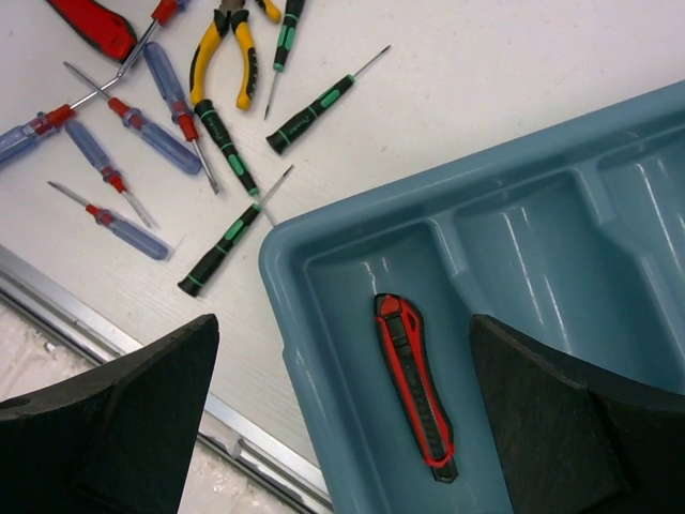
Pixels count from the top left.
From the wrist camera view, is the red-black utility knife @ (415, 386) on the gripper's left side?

no

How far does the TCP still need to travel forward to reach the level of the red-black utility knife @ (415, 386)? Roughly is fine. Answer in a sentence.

Along the tool axis, the red-black utility knife @ (415, 386) sits beyond the tool tip by 67 millimeters.

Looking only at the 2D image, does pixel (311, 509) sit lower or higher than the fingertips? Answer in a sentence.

In the 2D image, pixel (311, 509) appears lower than the fingertips.

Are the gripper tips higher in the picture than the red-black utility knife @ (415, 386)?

Yes.

